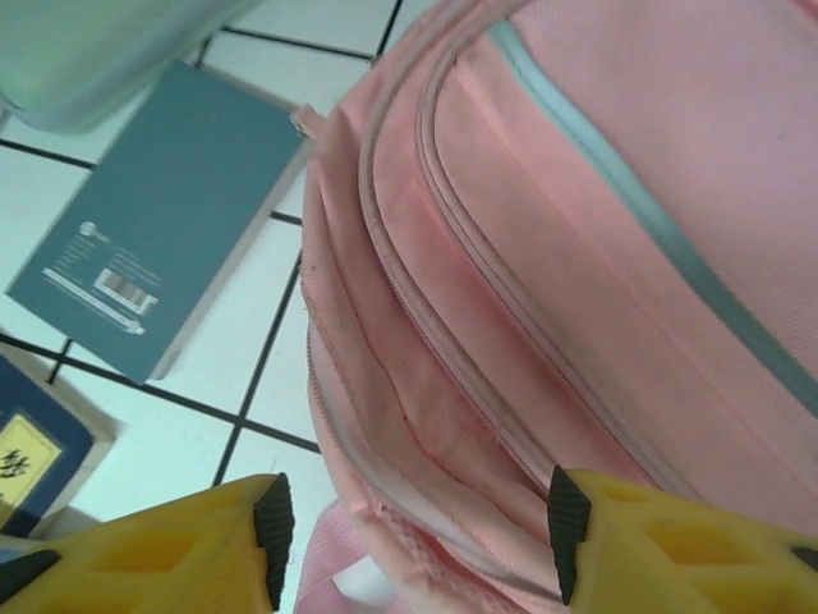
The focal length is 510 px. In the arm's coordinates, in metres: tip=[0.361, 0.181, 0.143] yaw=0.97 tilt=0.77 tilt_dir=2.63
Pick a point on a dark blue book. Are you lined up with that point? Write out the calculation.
Dark blue book: at (55, 435)
Going straight down, the gripper lands at: (437, 486)
Gap right in the picture ~ -0.177 m
Gap up in the picture ~ 0.021 m
Picture right, in the arm's axes = (cos(yaw), sin(yaw)) = (cos(0.97), sin(0.97)) = (0.565, 0.825)
Picture up, in the arm's axes = (-sin(yaw), cos(yaw)) = (-0.825, 0.565)
Move = gap right * picture right + gap up * picture up = -0.177 * (0.565, 0.825) + 0.021 * (-0.825, 0.565) = (-0.117, -0.134) m
Goal = tip + move = (0.361, 0.181) + (-0.117, -0.134) = (0.244, 0.047) m
Distance to move = sqrt((-0.117)**2 + (-0.134)**2) = 0.178 m
Lined up (within 0.02 m)? 0.178 >= 0.02, so no
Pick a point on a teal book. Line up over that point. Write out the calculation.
Teal book: at (137, 256)
Going straight down, the gripper lands at: (437, 486)
Gap right in the picture ~ -0.144 m
Gap up in the picture ~ 0.104 m
Picture right, in the arm's axes = (cos(yaw), sin(yaw)) = (cos(0.97), sin(0.97)) = (0.565, 0.825)
Picture up, in the arm's axes = (-sin(yaw), cos(yaw)) = (-0.825, 0.565)
Move = gap right * picture right + gap up * picture up = -0.144 * (0.565, 0.825) + 0.104 * (-0.825, 0.565) = (-0.167, -0.060) m
Goal = tip + move = (0.361, 0.181) + (-0.167, -0.060) = (0.194, 0.121) m
Distance to move = sqrt((-0.167)**2 + (-0.060)**2) = 0.177 m
Lined up already (within 0.02 m)? 0.177 >= 0.02, so no
